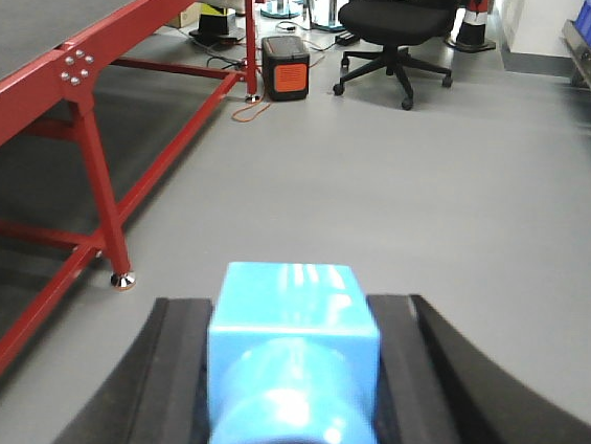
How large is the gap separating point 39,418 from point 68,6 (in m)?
1.065

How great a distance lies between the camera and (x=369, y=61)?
116.66 inches

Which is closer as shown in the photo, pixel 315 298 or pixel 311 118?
pixel 315 298

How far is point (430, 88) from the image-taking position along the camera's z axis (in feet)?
8.975

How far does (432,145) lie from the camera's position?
7.540ft

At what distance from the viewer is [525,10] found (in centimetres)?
269.5

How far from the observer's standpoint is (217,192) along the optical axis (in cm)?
200.8

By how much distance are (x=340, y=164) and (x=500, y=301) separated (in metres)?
0.848

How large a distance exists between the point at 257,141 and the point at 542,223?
118.9cm

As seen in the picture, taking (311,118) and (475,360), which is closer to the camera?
(475,360)

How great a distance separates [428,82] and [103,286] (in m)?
2.004

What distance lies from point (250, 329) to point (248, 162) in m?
2.105

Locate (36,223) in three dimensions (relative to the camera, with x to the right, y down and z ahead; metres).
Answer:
(-0.924, 0.005, 1.841)

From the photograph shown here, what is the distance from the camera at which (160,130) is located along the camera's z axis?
7.716 ft

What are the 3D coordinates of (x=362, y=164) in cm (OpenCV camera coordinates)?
(28.0, -24.0, 216.8)

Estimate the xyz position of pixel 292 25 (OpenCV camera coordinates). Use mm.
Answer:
(-22, -1317, 3415)

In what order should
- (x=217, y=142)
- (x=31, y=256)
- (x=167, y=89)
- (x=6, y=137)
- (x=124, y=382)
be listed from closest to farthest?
(x=124, y=382) < (x=6, y=137) < (x=31, y=256) < (x=217, y=142) < (x=167, y=89)

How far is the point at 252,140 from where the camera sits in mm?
2308

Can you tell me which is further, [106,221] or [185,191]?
[185,191]

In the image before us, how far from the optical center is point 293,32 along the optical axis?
3.329 metres

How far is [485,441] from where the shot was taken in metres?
0.073

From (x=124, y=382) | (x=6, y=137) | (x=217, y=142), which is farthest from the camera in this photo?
(x=217, y=142)

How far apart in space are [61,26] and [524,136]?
196.2 centimetres
